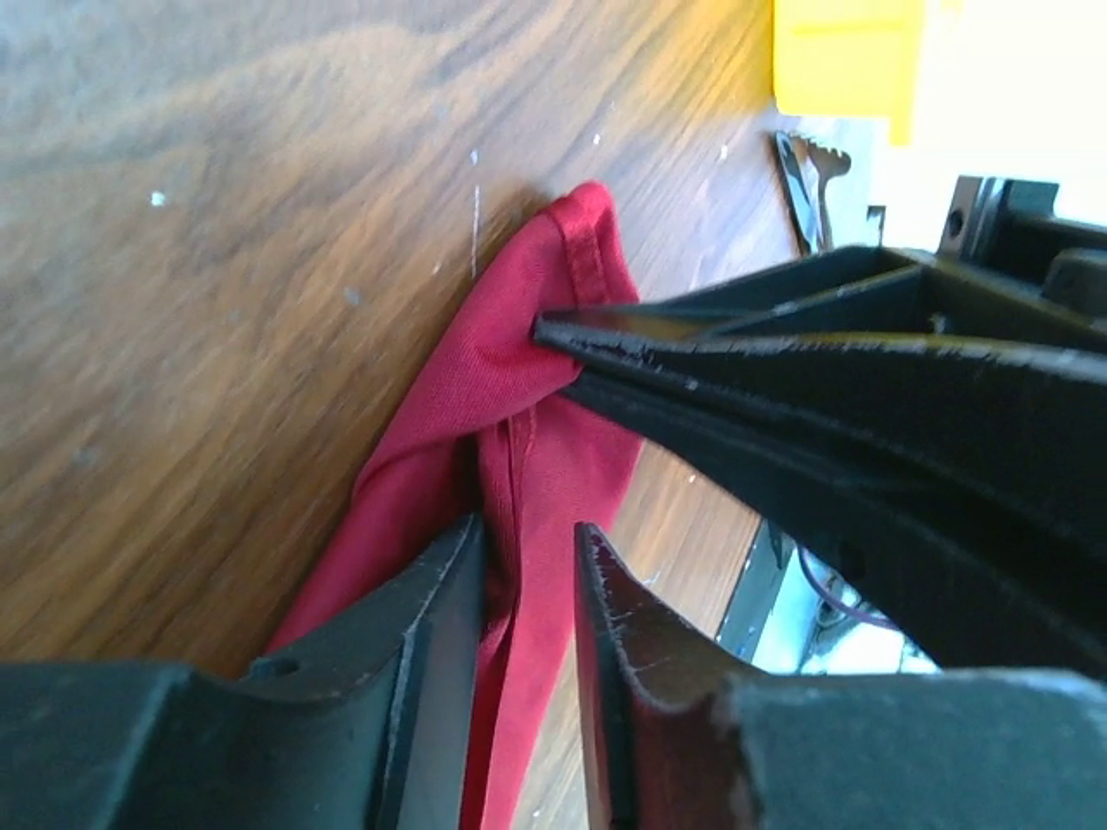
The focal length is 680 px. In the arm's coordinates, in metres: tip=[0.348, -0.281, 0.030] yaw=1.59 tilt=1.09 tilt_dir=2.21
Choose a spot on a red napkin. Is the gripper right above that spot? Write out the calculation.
Red napkin: at (481, 436)
Where the gripper would land: (511, 527)
Gap right in the picture ≈ -0.004 m
Gap up in the picture ≈ 0.021 m
Picture right, in the arm's axes = (cos(yaw), sin(yaw)) = (cos(1.59), sin(1.59)) = (-0.019, 1.000)
Picture up, in the arm's axes = (-sin(yaw), cos(yaw)) = (-1.000, -0.019)
Move = gap right · picture right + gap up · picture up = -0.004 · (-0.019, 1.000) + 0.021 · (-1.000, -0.019) = (-0.021, -0.004) m
Target = tip + move = (0.348, -0.281) + (-0.021, -0.004) = (0.327, -0.285) m
Length of the move = √((-0.021)² + (-0.004)²) = 0.021 m
Lined up (within 0.02 m)? 0.021 ≥ 0.02, so no
